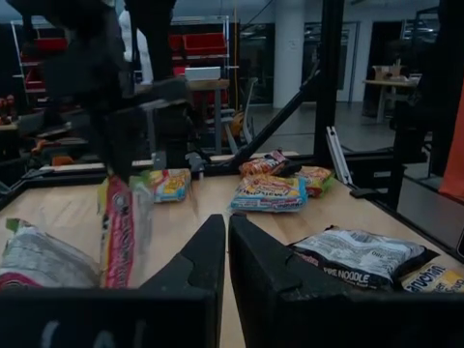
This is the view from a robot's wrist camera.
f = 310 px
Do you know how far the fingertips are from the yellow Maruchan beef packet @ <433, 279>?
34.4 centimetres.

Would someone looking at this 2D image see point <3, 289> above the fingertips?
No.

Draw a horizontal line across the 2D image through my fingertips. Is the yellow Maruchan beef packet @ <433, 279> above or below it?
Below.

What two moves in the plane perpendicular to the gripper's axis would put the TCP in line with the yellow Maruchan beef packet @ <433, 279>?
Right: 24.1 centimetres, then down: 16.4 centimetres.

